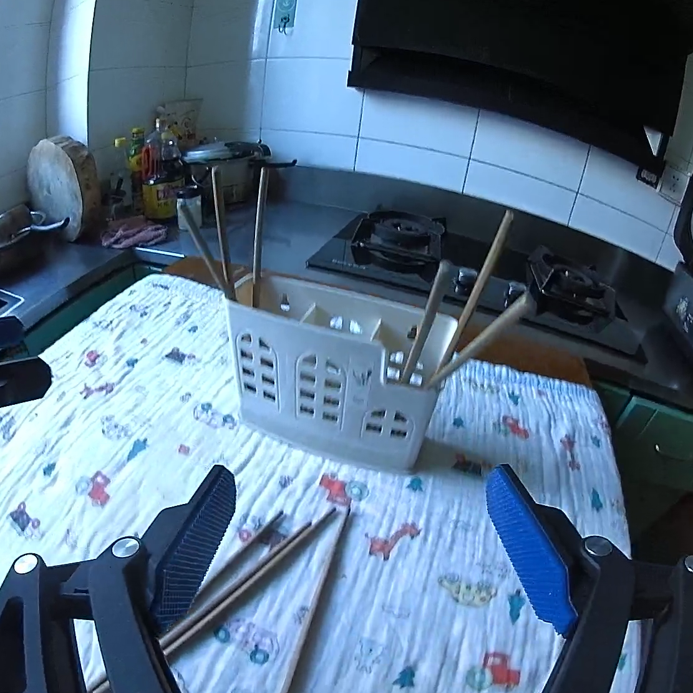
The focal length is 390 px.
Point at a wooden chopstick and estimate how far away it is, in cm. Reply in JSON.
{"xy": [509, 216], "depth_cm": 24.7}
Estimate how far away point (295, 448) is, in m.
0.376
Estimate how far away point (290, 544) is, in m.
0.285
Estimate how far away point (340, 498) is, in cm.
33.4
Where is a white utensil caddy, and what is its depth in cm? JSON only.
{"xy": [319, 357], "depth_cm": 30.2}
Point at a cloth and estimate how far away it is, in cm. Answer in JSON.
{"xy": [426, 642], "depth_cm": 23.4}
